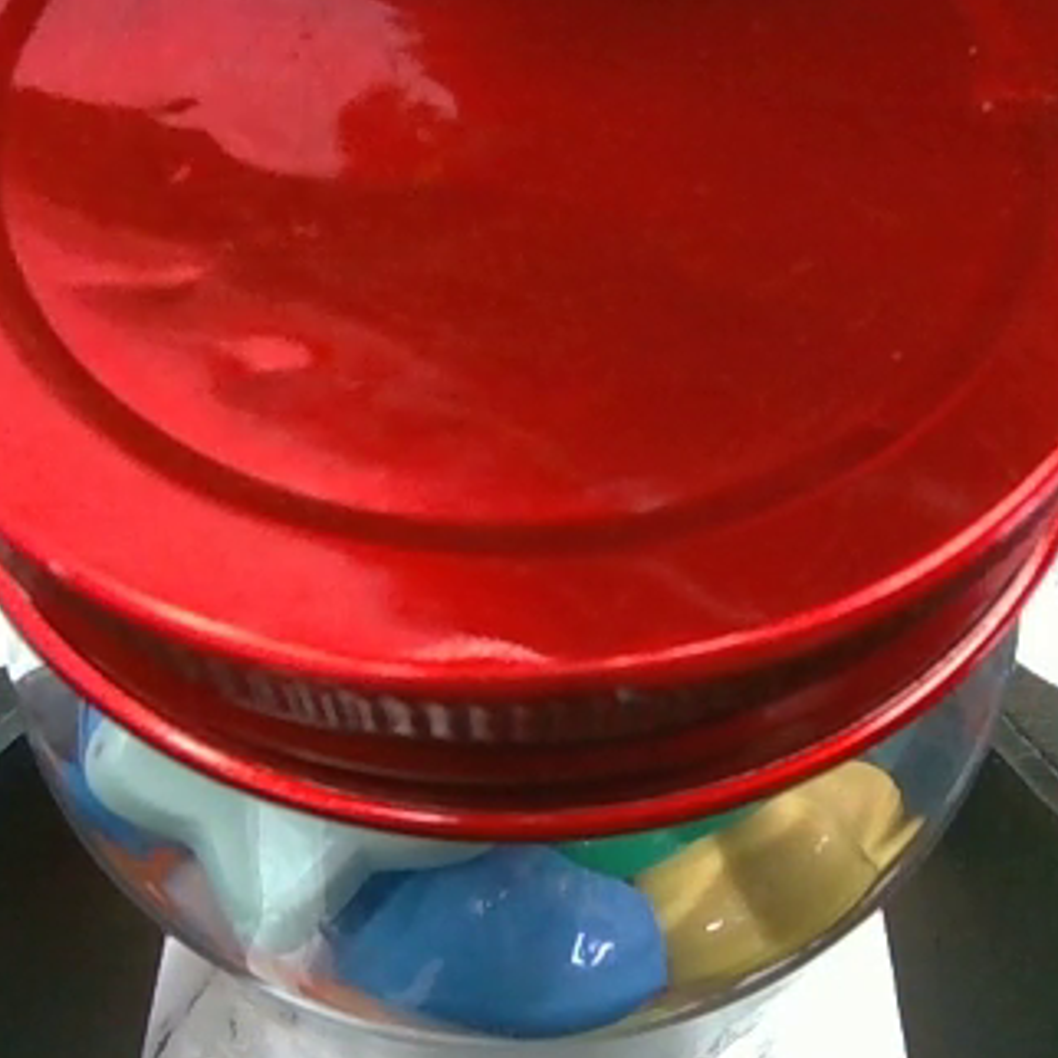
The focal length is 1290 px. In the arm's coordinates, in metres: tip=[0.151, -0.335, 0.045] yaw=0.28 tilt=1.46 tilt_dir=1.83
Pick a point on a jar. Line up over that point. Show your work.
Jar: at (497, 221)
Spot straight below the gripper: (527, 599)
Offset right in the picture ≈ -0.018 m
Offset up in the picture ≈ -0.027 m (measured parallel to the ground, though from here the point appears above the landing spot)
Picture right, in the arm's axes = (cos(yaw), sin(yaw)) = (cos(0.28), sin(0.28)) = (0.961, 0.276)
Picture up, in the arm's axes = (-sin(yaw), cos(yaw)) = (-0.276, 0.961)
Move = offset right * picture right + offset up * picture up = -0.018 * (0.961, 0.276) + (-0.027) * (-0.276, 0.961) = (-0.010, -0.031) m
New position = tip + move = (0.151, -0.335) + (-0.010, -0.031) = (0.141, -0.366) m
Length of the move = sqrt((-0.010)^2 + (-0.031)^2) = 0.033 m
Lined up before moving (within 0.02 m)? 0.033 >= 0.02, so no
